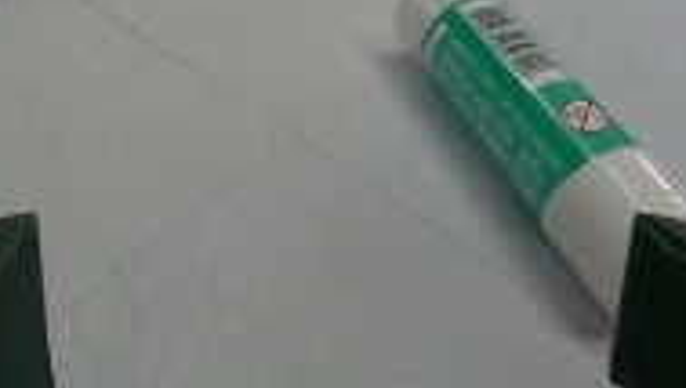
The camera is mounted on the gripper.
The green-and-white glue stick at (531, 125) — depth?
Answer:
171 millimetres
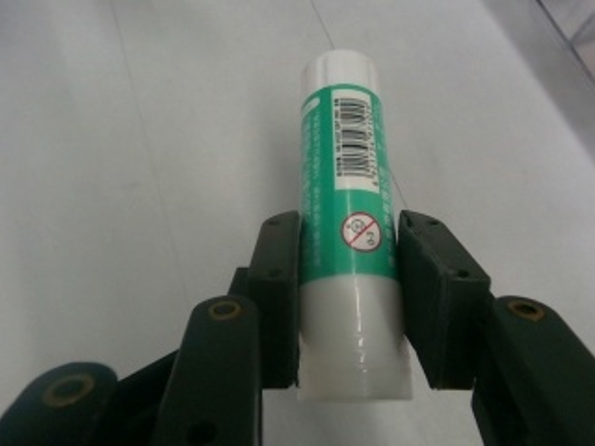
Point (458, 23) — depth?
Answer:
188 millimetres
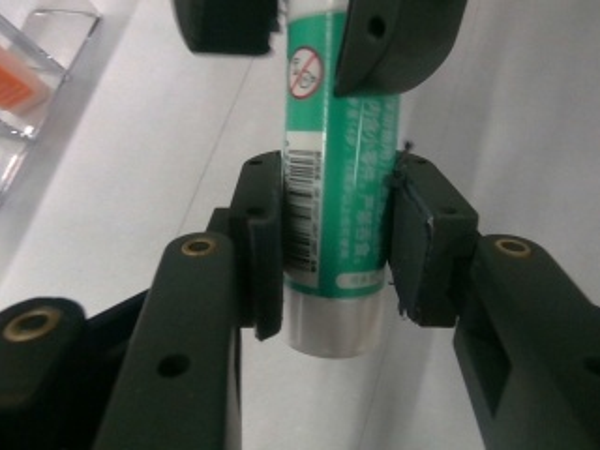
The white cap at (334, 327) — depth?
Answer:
86 millimetres
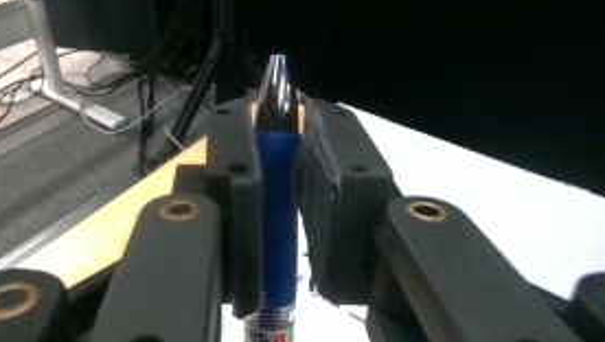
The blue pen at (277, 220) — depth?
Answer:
108 millimetres
